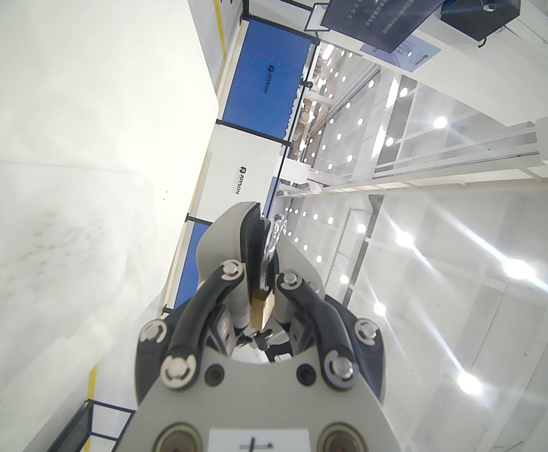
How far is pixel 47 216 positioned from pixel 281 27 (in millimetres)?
3908

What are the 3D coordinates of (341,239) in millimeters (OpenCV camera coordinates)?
(2565, 519, 8359)

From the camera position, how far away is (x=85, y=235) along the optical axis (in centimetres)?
22.6

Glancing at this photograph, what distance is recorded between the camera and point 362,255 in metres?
7.896

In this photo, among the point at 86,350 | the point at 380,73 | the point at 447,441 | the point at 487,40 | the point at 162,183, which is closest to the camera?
the point at 86,350

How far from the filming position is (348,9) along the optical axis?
191.8cm

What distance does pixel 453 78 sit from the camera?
2716 mm

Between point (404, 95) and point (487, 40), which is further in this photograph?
point (404, 95)

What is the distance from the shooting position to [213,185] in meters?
3.247

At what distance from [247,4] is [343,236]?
7.180 meters

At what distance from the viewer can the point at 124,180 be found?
0.271 m

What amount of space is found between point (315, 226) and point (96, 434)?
8.593 m

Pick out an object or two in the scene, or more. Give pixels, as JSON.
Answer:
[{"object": "padlock", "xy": [261, 308]}]

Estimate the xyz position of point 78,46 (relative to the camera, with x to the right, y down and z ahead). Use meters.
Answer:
(-0.153, -0.141, 0.149)

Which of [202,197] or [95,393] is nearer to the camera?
[95,393]

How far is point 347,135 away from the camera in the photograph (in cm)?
797.1

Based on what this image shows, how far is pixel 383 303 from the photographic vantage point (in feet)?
23.629

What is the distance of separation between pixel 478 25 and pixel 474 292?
20.242 ft
